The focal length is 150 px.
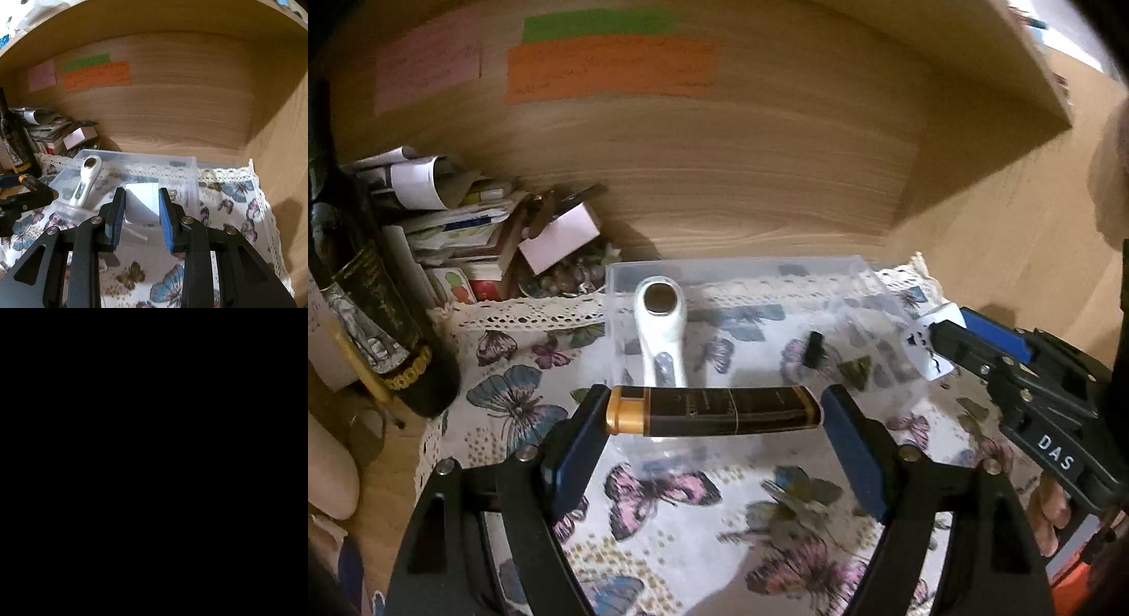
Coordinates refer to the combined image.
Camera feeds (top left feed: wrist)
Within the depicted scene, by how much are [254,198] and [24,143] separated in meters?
0.58

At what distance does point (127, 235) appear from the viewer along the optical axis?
0.709 feet

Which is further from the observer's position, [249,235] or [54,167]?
[54,167]

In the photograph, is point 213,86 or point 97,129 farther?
point 97,129

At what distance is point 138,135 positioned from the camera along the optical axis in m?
0.40

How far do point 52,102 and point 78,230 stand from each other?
0.46 metres

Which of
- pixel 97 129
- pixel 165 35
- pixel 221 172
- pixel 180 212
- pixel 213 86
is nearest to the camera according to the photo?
pixel 180 212

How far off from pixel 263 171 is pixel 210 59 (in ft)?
0.89

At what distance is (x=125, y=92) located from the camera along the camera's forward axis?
1.102 ft

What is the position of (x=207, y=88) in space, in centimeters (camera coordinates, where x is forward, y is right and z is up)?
(30.4, 12.8, 15.2)

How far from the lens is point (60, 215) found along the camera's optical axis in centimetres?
22.2

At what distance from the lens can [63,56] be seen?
0.923 ft

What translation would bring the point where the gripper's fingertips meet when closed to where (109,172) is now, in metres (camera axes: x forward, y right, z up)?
(0.225, -0.100, -0.006)

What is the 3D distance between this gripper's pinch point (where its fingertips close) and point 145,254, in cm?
13.2

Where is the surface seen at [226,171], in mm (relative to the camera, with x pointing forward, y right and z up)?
(325, 177, -41)

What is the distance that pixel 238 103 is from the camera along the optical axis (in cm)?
30.4

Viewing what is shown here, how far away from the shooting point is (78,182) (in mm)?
321

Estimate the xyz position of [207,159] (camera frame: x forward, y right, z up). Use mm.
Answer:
(406, 158, -15)

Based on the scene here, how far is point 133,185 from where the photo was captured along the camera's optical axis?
0.12 meters

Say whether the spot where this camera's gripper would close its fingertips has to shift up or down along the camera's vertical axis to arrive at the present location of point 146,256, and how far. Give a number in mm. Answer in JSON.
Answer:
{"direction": "down", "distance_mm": 119}

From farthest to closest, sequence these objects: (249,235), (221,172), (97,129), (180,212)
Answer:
(97,129) > (221,172) > (249,235) > (180,212)

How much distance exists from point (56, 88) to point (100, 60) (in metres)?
0.17

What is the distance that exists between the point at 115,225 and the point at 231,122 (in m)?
0.36

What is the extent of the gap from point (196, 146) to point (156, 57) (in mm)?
251

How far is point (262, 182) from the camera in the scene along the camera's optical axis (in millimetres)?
245

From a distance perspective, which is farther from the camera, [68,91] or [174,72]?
[68,91]

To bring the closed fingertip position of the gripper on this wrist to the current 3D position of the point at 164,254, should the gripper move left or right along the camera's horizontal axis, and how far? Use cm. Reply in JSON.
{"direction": "right", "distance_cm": 3.1}
